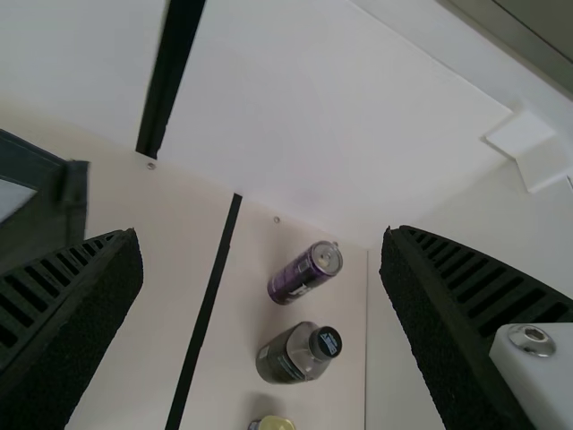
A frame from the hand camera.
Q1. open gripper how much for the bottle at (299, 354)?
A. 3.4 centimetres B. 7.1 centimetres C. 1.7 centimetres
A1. B

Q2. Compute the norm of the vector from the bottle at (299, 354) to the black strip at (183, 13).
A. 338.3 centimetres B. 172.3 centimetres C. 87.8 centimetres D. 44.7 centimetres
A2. D

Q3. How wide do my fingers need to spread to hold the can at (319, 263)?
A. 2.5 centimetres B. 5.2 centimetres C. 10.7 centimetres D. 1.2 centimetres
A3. B

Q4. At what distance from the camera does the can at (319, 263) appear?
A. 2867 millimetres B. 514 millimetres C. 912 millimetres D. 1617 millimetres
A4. B

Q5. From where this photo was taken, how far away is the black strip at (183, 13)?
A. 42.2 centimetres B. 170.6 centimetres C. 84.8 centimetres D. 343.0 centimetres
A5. A

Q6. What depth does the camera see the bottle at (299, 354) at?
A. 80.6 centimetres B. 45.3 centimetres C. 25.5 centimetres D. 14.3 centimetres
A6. B

